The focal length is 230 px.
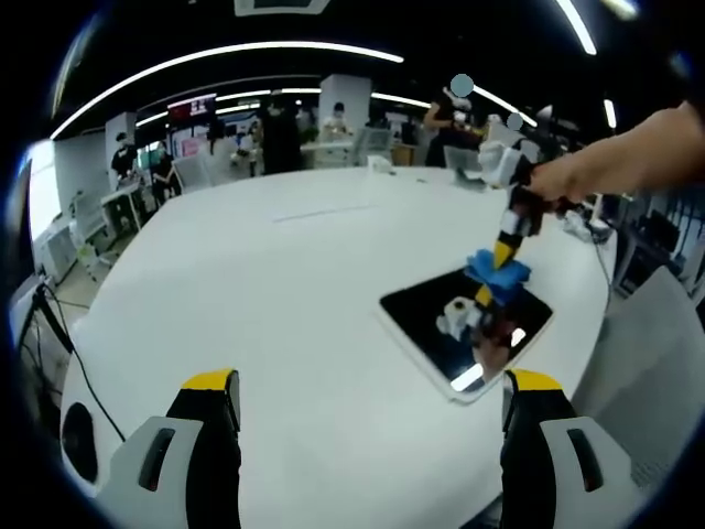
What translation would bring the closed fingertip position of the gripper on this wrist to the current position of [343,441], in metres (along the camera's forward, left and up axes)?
(0.023, 0.014, -0.084)

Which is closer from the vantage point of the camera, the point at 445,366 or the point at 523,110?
the point at 445,366

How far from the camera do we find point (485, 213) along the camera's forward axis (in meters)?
0.642

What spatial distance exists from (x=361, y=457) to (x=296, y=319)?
169 millimetres

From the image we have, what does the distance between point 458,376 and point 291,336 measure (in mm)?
177

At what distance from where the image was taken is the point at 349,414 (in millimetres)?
168

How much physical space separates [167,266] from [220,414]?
43.1cm

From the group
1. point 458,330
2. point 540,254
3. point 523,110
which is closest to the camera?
point 458,330

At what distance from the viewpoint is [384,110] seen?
3.859 meters

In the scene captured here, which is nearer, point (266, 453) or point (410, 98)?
point (266, 453)

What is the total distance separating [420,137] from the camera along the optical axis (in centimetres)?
385.9

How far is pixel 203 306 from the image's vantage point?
0.854ft

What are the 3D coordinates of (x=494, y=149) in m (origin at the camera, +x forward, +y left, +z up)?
(0.279, -0.195, 0.181)

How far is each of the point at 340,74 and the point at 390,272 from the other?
15.691 ft

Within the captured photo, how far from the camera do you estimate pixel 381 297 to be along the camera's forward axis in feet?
0.982

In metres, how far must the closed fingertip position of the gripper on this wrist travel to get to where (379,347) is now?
0.112

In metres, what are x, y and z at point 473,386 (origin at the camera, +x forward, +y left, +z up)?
(0.184, -0.103, -0.110)

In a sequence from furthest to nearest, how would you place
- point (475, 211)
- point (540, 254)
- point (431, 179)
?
point (431, 179) → point (475, 211) → point (540, 254)

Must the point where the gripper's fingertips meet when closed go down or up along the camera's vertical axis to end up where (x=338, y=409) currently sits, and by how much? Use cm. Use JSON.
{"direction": "down", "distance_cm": 6.7}

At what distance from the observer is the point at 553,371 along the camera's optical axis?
0.187 m

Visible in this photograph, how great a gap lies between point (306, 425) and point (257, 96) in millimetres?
4947

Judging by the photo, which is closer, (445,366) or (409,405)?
(409,405)

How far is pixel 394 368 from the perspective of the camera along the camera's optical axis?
0.688 feet

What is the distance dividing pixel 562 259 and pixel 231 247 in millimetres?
748

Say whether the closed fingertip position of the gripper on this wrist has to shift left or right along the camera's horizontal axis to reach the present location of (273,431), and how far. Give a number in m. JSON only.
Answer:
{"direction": "left", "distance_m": 0.071}

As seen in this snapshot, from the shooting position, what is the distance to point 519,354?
211 millimetres

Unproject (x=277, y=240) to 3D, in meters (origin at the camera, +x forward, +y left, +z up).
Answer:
(0.423, 0.166, 0.055)
